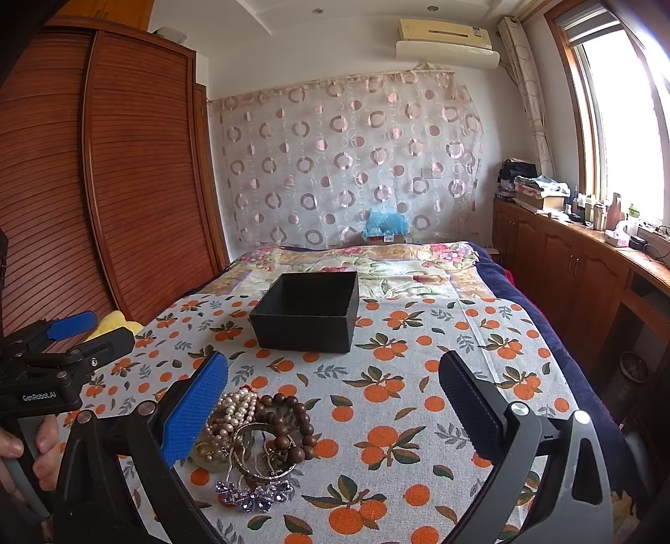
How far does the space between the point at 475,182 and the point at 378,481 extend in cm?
226.1

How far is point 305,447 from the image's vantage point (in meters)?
0.190

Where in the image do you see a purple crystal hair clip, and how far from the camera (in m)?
[255,496], 0.145 m

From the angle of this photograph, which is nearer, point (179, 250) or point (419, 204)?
point (179, 250)

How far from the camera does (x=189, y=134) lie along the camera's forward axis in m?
1.076

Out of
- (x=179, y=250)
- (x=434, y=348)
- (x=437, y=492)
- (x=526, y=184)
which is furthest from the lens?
(x=526, y=184)

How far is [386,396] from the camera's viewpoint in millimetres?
249

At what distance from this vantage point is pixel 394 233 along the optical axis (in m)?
2.028

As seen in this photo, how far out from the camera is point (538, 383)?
21.0cm

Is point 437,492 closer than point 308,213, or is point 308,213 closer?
point 437,492

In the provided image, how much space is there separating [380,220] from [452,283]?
3.890 feet

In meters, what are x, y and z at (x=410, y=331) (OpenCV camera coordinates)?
(0.107, 0.068, 0.344)

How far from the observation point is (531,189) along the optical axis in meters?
1.249

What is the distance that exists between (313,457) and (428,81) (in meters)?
2.379

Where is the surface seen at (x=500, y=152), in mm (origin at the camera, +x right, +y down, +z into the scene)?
(1437, -1118, 1669)

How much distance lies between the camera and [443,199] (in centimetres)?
193.9

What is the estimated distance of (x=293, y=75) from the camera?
1.691m

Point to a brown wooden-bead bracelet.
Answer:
(289, 423)
